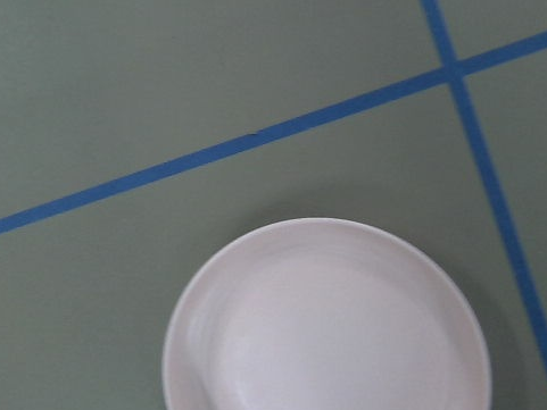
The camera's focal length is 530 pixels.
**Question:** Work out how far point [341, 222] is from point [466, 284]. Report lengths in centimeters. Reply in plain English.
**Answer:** Point [341, 222] and point [466, 284] sit about 9 centimeters from each other.

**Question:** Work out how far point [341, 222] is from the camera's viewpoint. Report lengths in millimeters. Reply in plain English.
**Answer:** Along the camera's viewing axis, point [341, 222] is 327 millimeters out.

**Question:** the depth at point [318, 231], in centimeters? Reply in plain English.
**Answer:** The camera sees point [318, 231] at a depth of 33 centimeters.

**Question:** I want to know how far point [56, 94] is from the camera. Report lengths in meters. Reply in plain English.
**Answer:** Along the camera's viewing axis, point [56, 94] is 0.38 meters out.

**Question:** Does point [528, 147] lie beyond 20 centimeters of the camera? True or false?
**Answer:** True.

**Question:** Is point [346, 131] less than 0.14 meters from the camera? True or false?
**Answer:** False.

